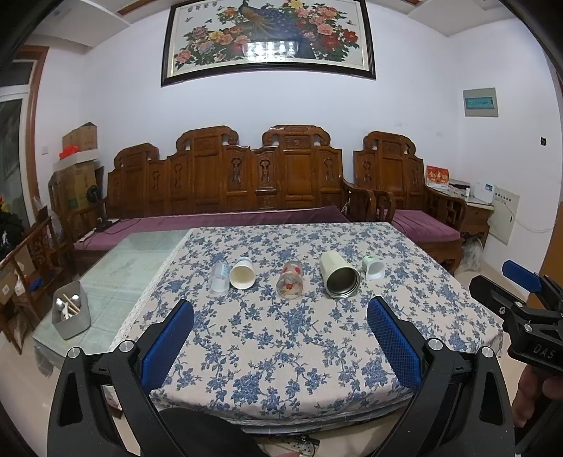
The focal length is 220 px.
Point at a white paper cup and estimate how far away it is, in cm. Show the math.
Location: (243, 273)
Edges: (229, 276), (254, 270)
Size in the image = √((254 − 229)² + (276 − 270)²) = 26 px
Physical size ≈ 6.9 cm
Depth = focal length × physical size / size in the image = 220 × 6.9 / 26 = 58.4 cm
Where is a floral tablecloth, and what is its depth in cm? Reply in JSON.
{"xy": [282, 352], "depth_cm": 38.0}
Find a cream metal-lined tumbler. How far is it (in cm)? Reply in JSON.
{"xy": [340, 276], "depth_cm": 54.6}
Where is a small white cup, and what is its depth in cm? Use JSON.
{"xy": [373, 268], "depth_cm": 58.2}
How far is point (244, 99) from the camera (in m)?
1.417
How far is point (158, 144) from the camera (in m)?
1.507
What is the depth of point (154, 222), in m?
1.431
